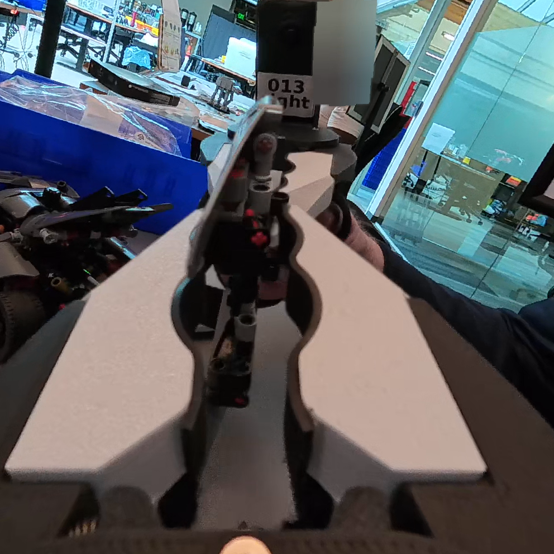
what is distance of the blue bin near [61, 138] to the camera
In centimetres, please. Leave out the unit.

43.7

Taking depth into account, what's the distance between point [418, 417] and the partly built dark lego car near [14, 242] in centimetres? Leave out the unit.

31.3

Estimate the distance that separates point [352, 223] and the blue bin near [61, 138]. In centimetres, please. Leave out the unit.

30.5

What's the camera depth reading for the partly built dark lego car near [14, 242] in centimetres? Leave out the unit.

30.3

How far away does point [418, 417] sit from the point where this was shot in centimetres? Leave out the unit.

7.2

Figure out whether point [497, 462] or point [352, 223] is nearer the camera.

point [497, 462]

